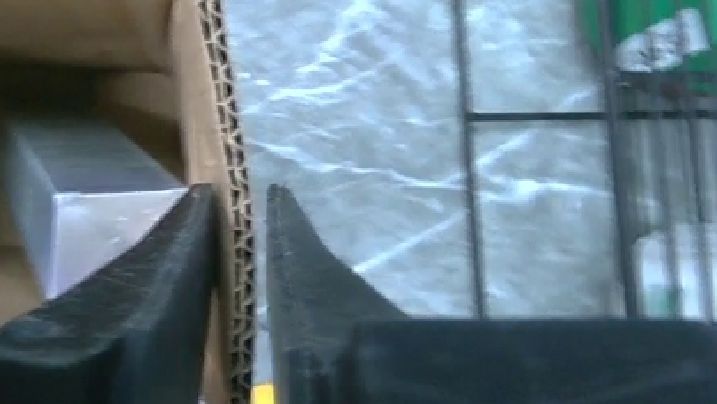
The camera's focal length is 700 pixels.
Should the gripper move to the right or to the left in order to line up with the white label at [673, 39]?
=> right
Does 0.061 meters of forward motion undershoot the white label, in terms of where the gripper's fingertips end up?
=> Yes.
